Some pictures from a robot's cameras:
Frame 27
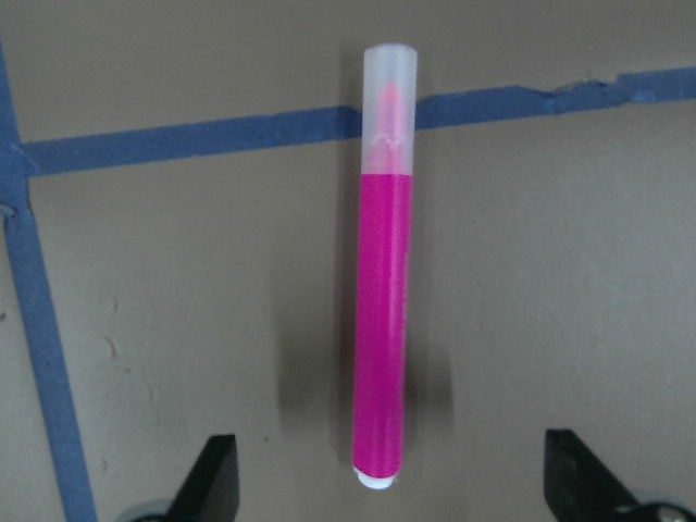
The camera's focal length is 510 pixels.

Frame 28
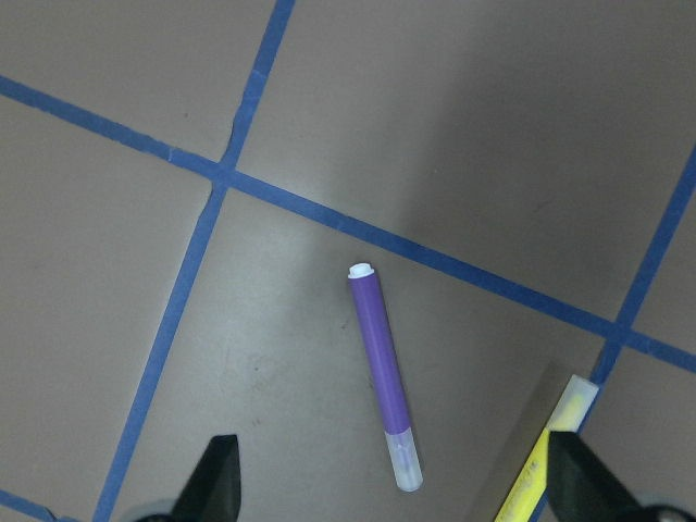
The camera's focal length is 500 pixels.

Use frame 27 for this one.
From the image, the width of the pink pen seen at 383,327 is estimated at 1.5 centimetres.
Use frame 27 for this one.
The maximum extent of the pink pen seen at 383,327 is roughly 13.2 centimetres.
